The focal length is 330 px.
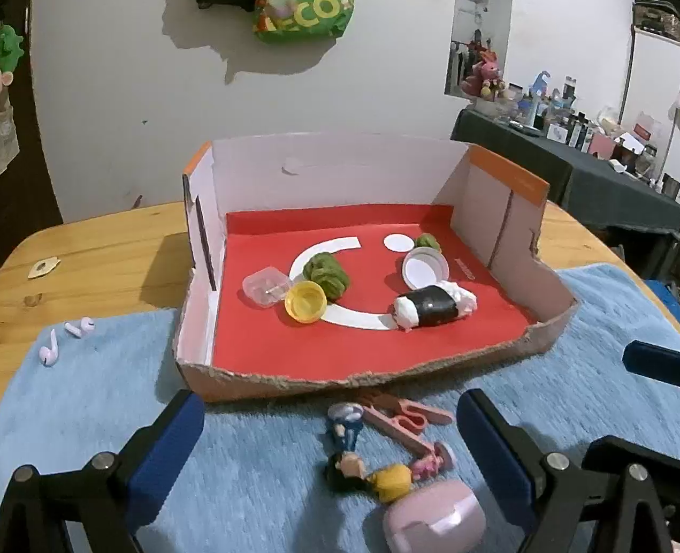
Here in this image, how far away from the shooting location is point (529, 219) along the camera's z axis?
0.26 metres

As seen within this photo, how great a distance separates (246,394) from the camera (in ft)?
0.57

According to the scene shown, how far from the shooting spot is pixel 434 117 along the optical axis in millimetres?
1265

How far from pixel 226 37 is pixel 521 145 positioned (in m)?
1.10

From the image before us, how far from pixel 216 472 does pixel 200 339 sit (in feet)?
0.29

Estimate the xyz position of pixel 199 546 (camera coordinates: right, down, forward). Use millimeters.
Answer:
(-72, 138, 115)

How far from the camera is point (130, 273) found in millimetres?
297

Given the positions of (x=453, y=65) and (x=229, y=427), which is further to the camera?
(x=453, y=65)

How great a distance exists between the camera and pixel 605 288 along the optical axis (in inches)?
12.43

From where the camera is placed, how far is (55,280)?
28.1 cm

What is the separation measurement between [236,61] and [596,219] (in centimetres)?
138.0

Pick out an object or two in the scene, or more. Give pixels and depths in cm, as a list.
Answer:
- box (367, 382): 16.1 cm
- bench (78, 262): 30.9 cm

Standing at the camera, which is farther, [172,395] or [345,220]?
[345,220]

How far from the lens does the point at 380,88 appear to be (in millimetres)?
1154

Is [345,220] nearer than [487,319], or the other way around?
[487,319]

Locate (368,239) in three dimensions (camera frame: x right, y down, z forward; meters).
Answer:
(0.031, -0.040, 0.350)

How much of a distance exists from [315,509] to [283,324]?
13.5cm

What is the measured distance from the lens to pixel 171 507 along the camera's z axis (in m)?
0.13
